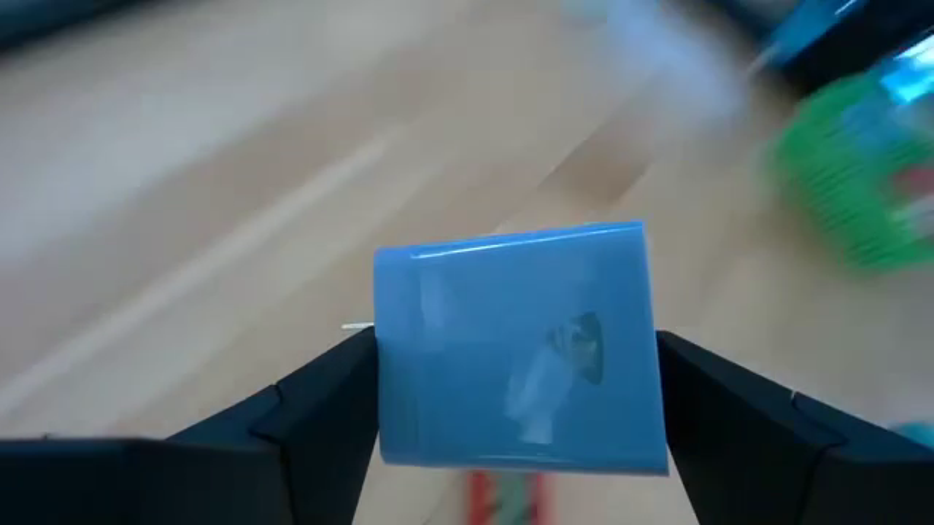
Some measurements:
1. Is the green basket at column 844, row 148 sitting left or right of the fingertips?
right
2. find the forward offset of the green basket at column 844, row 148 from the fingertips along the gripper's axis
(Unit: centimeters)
~27.0 centimeters
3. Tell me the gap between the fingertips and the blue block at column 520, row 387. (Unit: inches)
~0.8 inches
